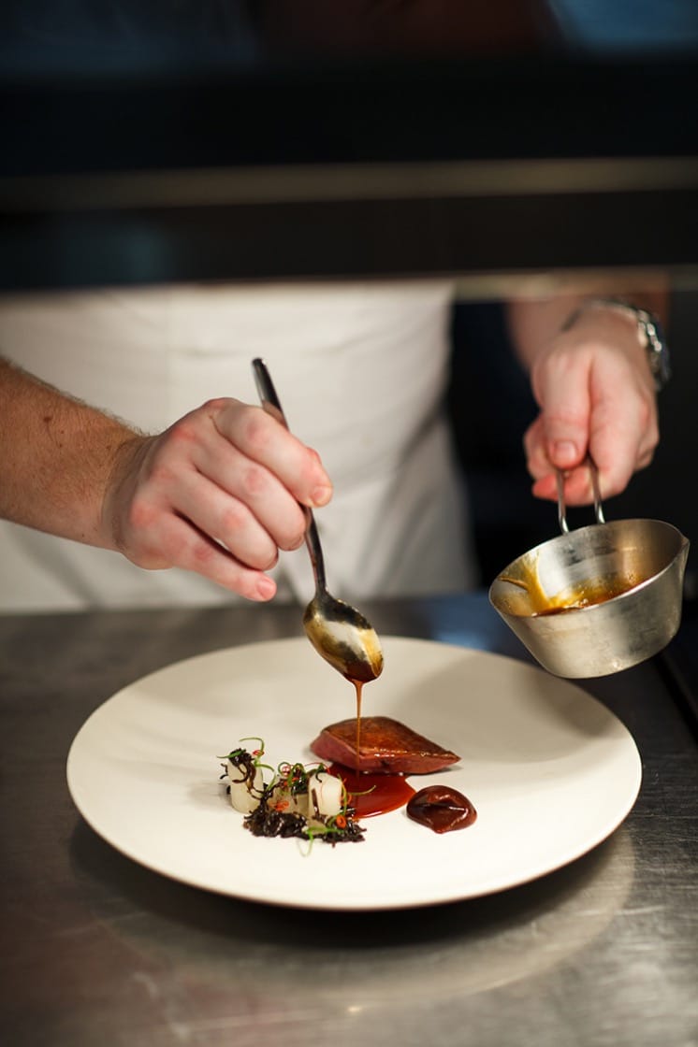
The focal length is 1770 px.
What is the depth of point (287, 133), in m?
1.383
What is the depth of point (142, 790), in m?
0.843
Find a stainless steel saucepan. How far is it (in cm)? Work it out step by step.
Position in the image: (596, 594)
Edge pixels: (508, 625), (687, 556)
Apparent size = sqrt((687 - 508)**2 + (625 - 556)**2) = 192 px
True size ~ 9.8 cm
Distance from the camera = focal length * true size / apparent size = 1770 * 9.8 / 192 = 90.3 cm
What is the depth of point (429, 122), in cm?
138.3
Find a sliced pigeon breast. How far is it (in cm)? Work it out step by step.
Position in the image: (382, 748)
Edge pixels: (314, 739), (459, 758)
Apparent size = sqrt((459 - 314)**2 + (758 - 739)**2) = 146 px
True size ~ 7.3 cm
Distance from the camera = focal length * true size / apparent size = 1770 * 7.3 / 146 = 88.5 cm
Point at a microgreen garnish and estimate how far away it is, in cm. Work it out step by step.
Position in the image: (289, 799)
Edge pixels: (219, 757), (358, 839)
Apparent size = sqrt((358 - 219)**2 + (839 - 757)**2) = 161 px
True size ~ 7.6 cm
Distance from the camera = focal length * true size / apparent size = 1770 * 7.6 / 161 = 83.6 cm
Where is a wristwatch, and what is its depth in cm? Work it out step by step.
Position in the image: (644, 332)
Edge pixels: (589, 298), (671, 369)
Apparent size = sqrt((671 - 589)**2 + (369 - 298)**2) = 108 px
True size ~ 7.2 cm
Distance from the camera = focal length * true size / apparent size = 1770 * 7.2 / 108 = 118.0 cm
